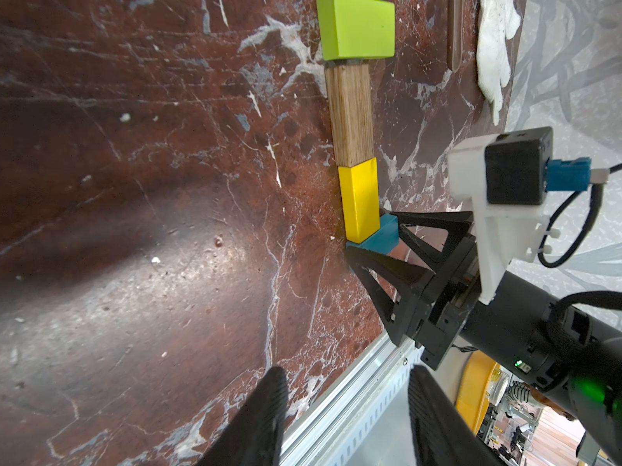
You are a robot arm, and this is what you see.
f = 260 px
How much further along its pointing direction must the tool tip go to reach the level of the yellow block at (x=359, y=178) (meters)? Still 0.131 m.
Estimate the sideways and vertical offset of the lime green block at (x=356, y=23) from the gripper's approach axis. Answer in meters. You'd move 0.005 m right and 0.123 m up.
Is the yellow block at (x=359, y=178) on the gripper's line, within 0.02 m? No.
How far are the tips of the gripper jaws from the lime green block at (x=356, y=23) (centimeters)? Distance is 18.4 cm.
